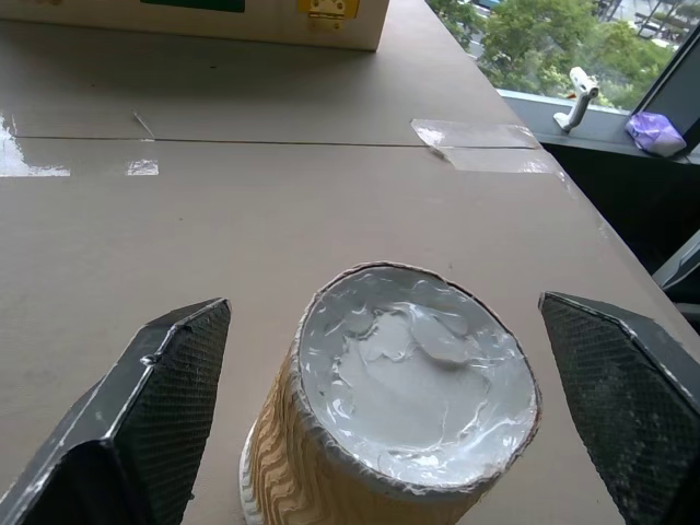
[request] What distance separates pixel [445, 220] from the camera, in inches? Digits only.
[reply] 10.1
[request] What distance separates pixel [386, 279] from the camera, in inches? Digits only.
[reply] 4.2
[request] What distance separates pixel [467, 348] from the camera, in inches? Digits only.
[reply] 4.0
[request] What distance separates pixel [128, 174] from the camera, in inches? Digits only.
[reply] 9.0
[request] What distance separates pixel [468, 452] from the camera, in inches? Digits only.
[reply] 3.4
